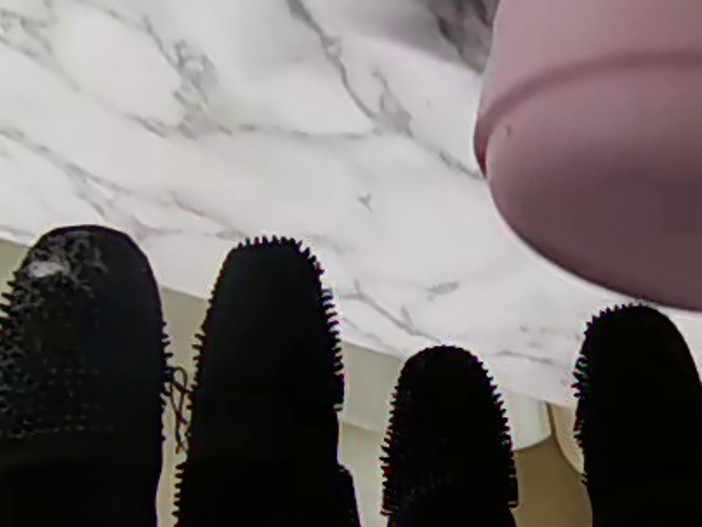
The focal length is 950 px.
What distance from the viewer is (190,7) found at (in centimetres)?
18.5

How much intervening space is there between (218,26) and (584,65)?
4.34 inches

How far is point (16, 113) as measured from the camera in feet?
0.875

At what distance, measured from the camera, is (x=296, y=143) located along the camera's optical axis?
0.234m

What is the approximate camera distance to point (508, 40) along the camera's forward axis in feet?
0.349

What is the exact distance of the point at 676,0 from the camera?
0.090 meters

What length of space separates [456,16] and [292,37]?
0.037 m

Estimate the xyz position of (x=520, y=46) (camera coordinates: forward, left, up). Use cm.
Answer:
(10.3, -1.9, 2.4)

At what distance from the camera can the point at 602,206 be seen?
10.2cm

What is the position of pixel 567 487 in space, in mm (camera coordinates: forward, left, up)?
(576, -134, -136)

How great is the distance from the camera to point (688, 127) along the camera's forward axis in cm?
9.1

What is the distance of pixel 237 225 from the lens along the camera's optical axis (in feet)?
1.006

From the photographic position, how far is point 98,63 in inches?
8.71

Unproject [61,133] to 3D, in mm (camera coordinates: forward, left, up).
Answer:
(270, 78, 36)

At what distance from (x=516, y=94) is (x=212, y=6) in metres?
0.099
